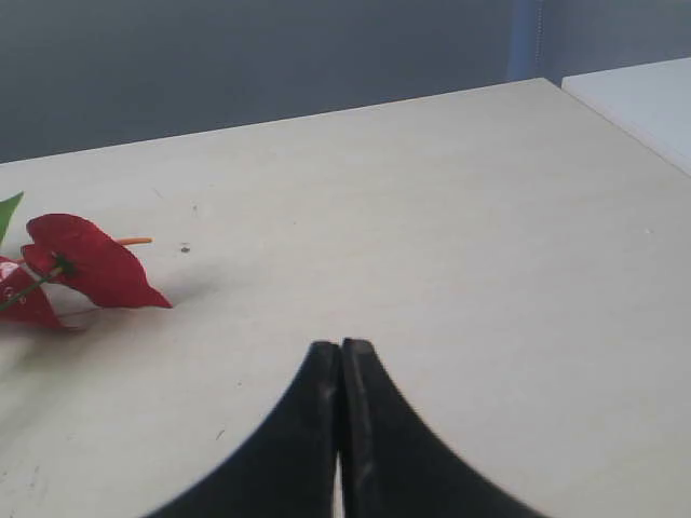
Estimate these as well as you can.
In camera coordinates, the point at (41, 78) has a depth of 798 millimetres.
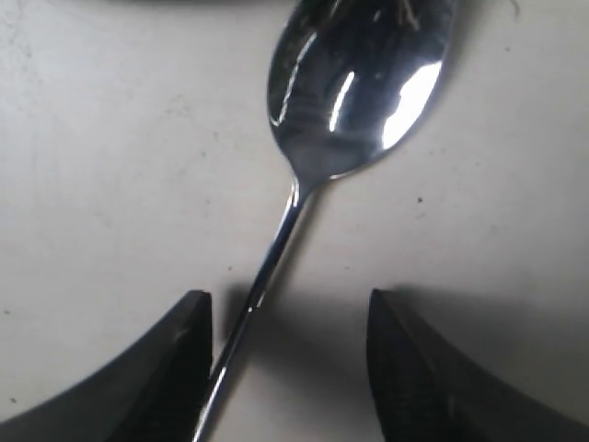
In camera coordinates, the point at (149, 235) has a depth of 126 millimetres.
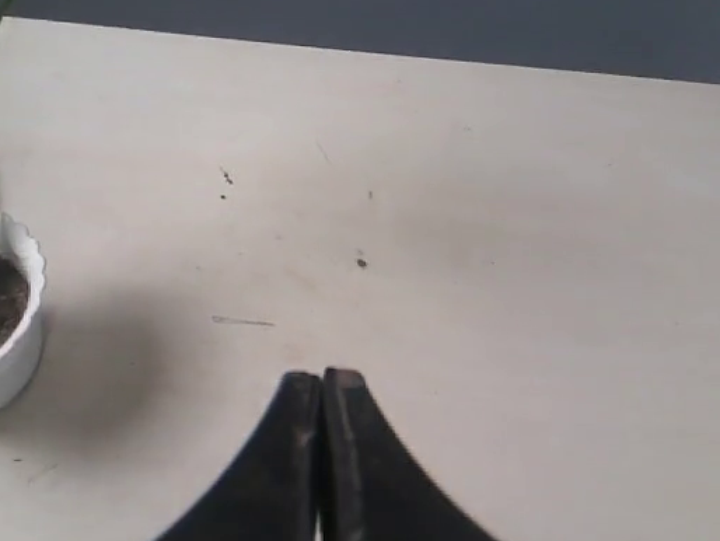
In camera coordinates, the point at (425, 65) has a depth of 646 millimetres.
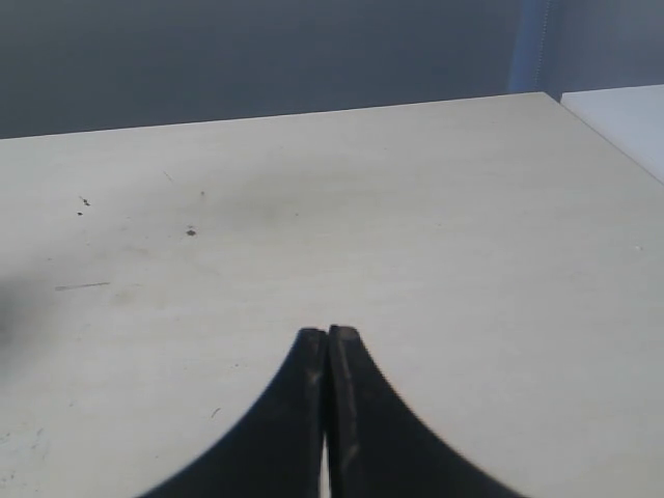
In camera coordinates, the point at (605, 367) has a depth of 324 millimetres.
